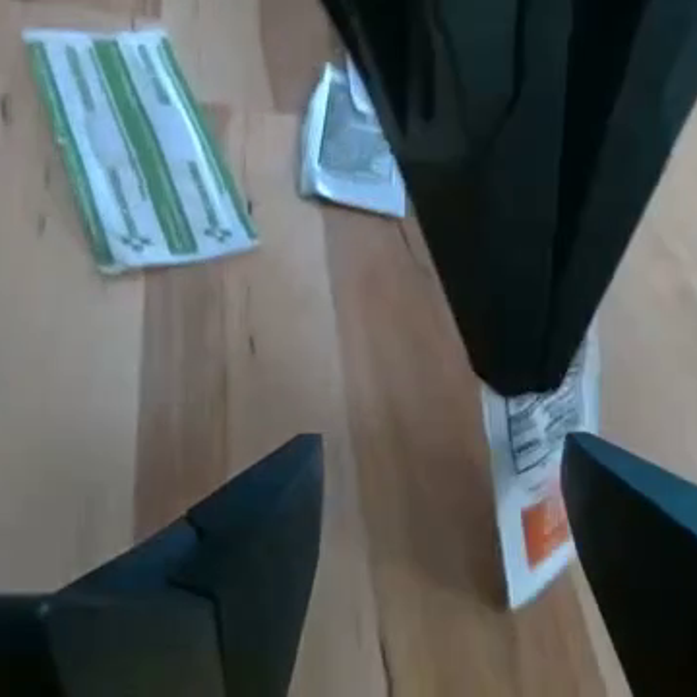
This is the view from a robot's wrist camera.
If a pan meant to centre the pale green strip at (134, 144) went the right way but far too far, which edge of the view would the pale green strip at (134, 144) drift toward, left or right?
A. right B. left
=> A
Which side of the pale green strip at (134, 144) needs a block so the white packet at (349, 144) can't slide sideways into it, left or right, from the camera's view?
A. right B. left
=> A
